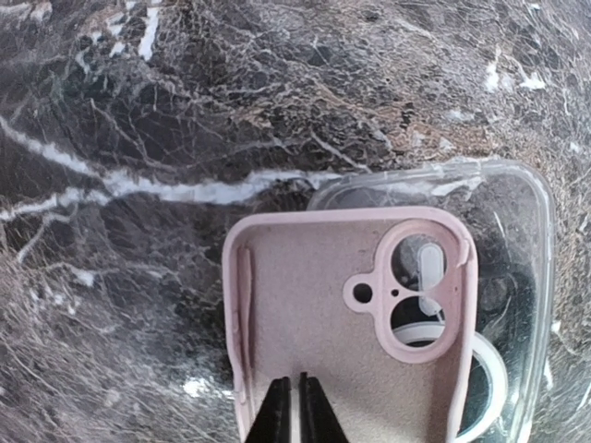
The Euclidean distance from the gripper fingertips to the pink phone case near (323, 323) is 1 inch.
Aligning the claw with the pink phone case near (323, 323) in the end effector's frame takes 0.8 cm right and 2.4 cm up.
